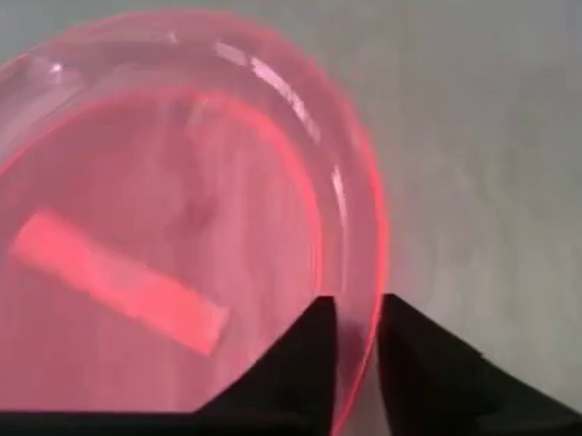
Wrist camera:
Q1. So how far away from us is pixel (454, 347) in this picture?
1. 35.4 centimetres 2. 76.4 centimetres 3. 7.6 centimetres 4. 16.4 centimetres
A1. 3

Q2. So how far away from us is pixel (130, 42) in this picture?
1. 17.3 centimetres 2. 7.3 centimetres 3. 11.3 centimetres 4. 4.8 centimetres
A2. 1

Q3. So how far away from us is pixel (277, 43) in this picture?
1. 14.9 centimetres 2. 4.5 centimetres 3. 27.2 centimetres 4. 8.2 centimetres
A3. 1

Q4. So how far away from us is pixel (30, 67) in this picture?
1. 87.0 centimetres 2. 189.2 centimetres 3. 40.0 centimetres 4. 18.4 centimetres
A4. 4

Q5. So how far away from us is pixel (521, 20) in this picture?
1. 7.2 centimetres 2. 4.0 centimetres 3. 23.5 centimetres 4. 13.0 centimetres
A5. 4

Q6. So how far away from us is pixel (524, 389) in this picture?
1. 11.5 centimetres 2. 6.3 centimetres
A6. 2

